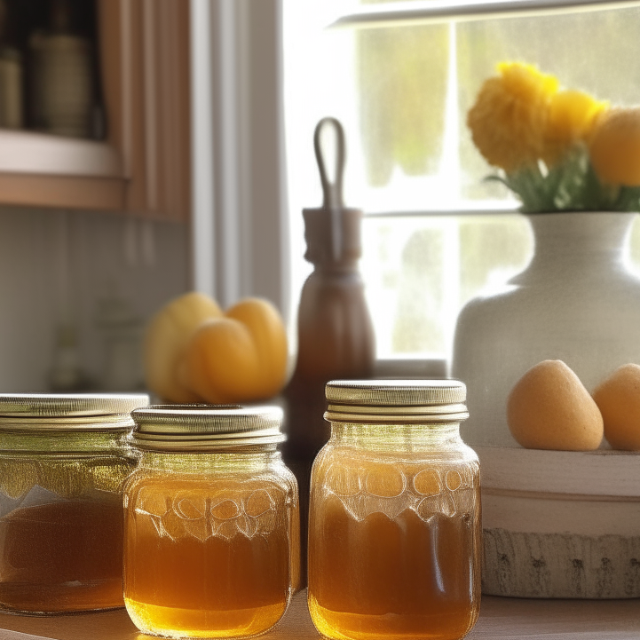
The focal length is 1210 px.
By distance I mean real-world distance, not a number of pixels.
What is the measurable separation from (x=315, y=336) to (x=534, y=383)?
24 cm

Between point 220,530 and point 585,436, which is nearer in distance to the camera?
point 220,530

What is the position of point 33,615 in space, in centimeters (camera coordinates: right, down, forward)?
(-20, 21, 83)

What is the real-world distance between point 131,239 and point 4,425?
98cm

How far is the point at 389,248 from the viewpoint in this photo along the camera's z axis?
59.3 inches

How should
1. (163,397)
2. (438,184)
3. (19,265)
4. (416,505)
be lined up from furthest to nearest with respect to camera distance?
(19,265) > (438,184) > (163,397) > (416,505)

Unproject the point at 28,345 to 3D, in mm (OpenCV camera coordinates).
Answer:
(-439, 39, 1803)

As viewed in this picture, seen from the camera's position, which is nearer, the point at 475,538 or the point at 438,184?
the point at 475,538

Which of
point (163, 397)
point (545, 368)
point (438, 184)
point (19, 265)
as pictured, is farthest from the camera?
point (19, 265)

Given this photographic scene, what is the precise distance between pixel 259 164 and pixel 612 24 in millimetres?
521

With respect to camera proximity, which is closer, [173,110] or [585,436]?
[585,436]

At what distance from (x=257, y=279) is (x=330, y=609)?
0.93m

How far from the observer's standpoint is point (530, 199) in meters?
1.01

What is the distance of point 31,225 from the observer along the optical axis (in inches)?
71.0

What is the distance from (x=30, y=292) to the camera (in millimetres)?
1806

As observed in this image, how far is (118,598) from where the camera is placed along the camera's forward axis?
33.8 inches

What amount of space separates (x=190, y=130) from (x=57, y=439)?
88 centimetres

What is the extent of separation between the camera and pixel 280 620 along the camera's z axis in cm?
81

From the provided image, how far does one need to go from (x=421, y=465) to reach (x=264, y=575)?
120mm

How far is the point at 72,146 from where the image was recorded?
153cm

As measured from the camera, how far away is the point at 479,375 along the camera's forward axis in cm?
97

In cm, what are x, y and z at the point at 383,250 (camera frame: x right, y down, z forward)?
(8, -9, 151)

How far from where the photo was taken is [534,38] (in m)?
1.39
